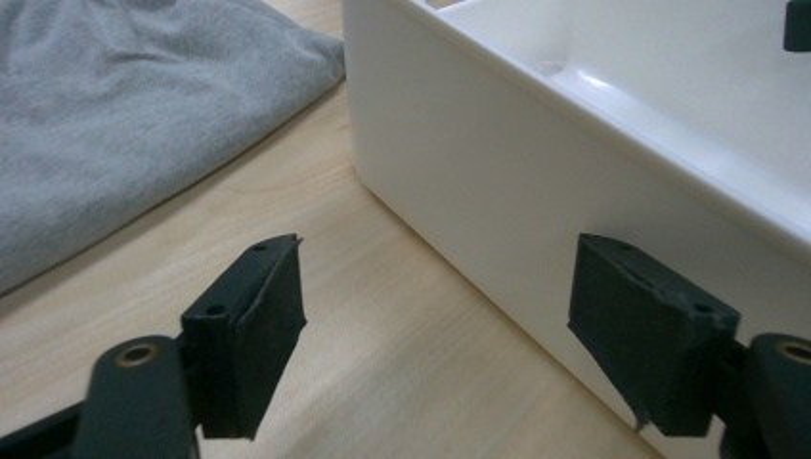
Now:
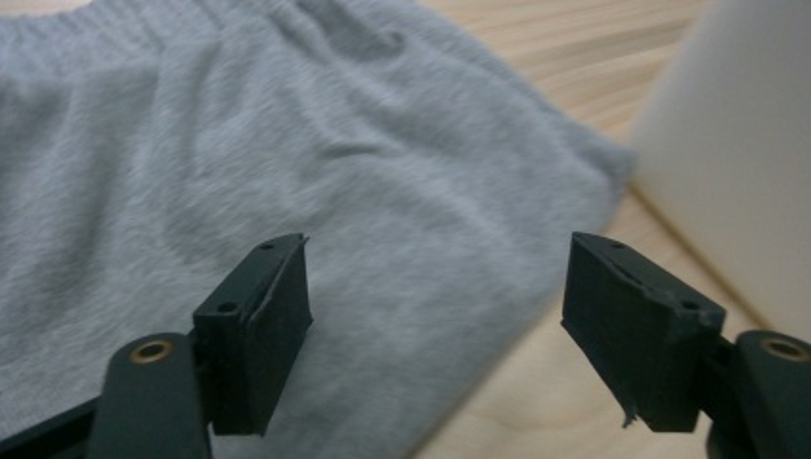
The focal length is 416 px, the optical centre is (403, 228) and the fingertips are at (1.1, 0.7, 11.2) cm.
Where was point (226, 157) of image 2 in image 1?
[34, 63]
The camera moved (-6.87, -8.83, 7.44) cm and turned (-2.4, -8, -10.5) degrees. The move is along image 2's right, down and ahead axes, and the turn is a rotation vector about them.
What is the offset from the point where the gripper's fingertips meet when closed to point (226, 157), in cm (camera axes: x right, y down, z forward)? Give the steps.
Match in image 1: (34, 63)
Lens distortion: small
Corrected for the turn = (34, 63) rotated by (2.4, 8, 10.5) degrees = (154, 5)
Shift in y = 5 − 157 = -152 px
Pixels from centre = 5 − 228 = -223 px
Depth = (focal length × move down − pixels from centre × move ahead) ÷ shift = (416 × (-8.83) − (-223) × 7.44) ÷ (-152) = (-3673.28 − (-1659.12)) ÷ (-152) = -2014.16 ÷ (-152) = 13.3 cm
Right of the camera = (x − centre x) × depth ÷ focal length = (226 − 403) × 13.3 ÷ 416 = -5.7 cm
Down from the camera = (y − centre y) × depth ÷ focal length = (157 − 228) × 13.3 ÷ 416 = -2.3 cm
Offset = (right, down, depth) − fingertips = (-5.7, -2.3, 13.3) − (1.1, 0.7, 11.2) = (-6.8, -3.0, 2.1) cm
Between the fingers? no
